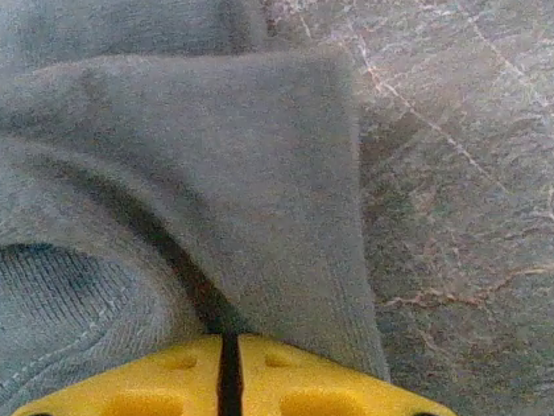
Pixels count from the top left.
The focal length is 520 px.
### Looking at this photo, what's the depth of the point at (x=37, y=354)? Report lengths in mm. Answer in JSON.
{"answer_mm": 99}

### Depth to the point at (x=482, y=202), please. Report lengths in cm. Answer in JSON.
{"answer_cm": 10.2}

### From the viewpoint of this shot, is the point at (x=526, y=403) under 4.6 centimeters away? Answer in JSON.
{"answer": false}

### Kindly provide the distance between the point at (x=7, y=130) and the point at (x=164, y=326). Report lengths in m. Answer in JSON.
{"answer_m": 0.045}

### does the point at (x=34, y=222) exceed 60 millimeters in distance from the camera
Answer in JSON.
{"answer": true}

